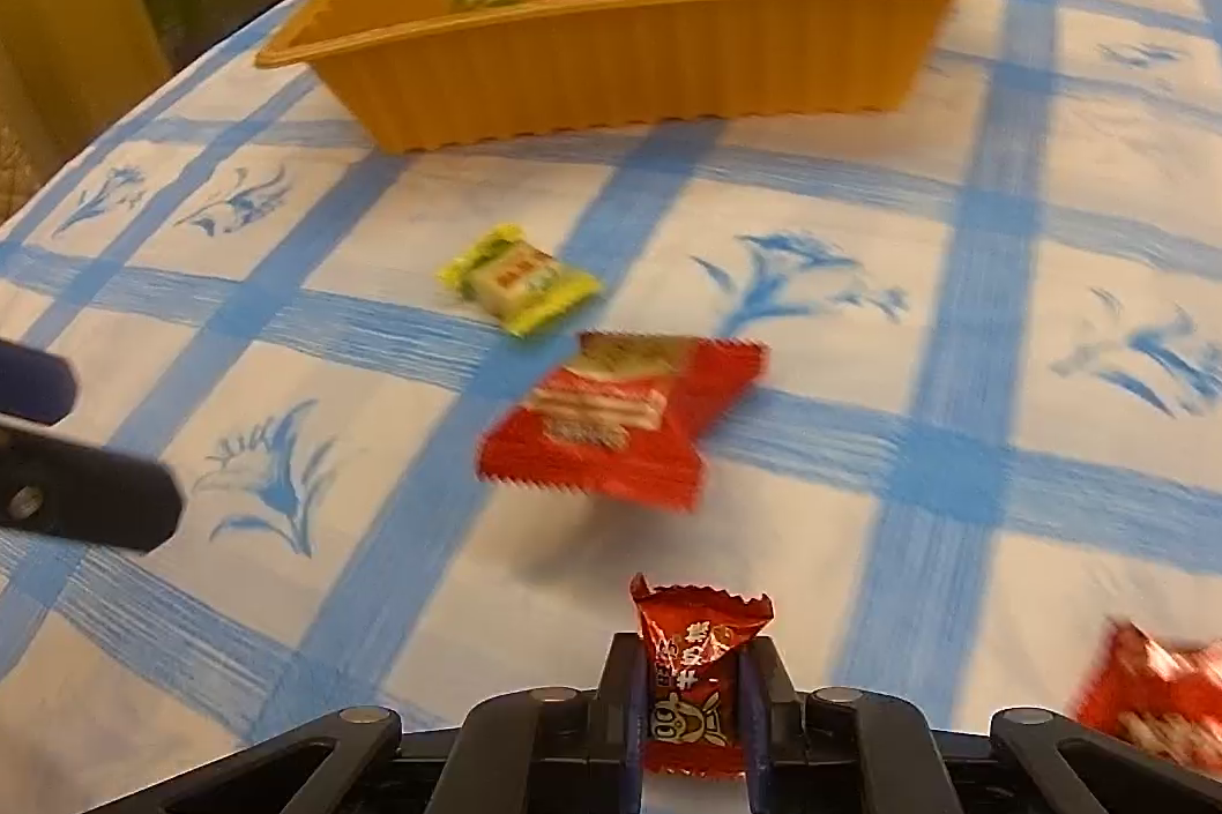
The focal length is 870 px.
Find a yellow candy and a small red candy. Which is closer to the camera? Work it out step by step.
Yellow candy: at (521, 278), depth ≈ 25.1 cm
Small red candy: at (693, 678), depth ≈ 12.8 cm
Compare the depths: 12.8 < 25.1
Closer to the camera: small red candy
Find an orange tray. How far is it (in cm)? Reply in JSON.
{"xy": [624, 55], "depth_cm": 28.8}
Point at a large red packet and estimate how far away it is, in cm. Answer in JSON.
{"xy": [624, 418], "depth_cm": 18.1}
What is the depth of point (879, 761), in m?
0.08
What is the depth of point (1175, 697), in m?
0.15
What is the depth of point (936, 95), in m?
0.32
